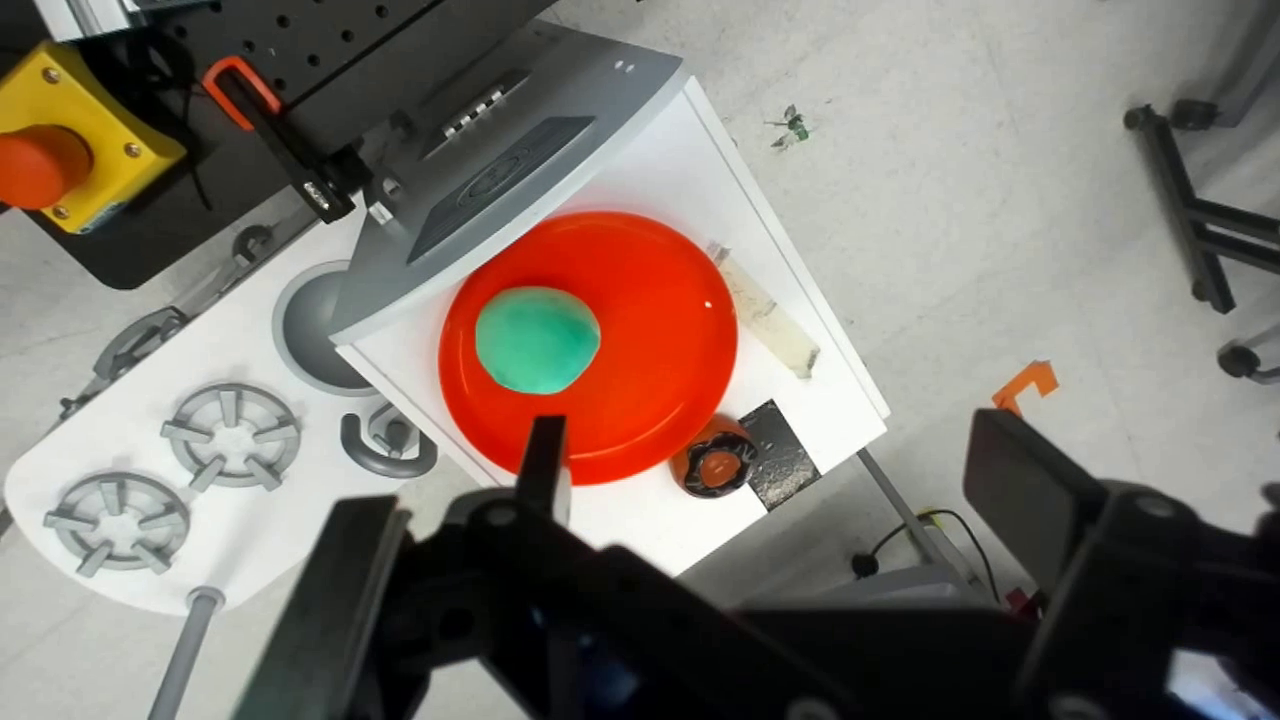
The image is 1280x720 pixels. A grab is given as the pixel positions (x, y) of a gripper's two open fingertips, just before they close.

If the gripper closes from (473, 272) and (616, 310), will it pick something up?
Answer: No

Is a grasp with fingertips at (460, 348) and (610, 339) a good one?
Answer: Yes

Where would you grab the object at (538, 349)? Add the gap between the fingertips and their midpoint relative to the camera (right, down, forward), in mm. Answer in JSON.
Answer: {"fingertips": [[459, 328], [609, 331]], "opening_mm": 85, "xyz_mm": [-58, -17, 416]}

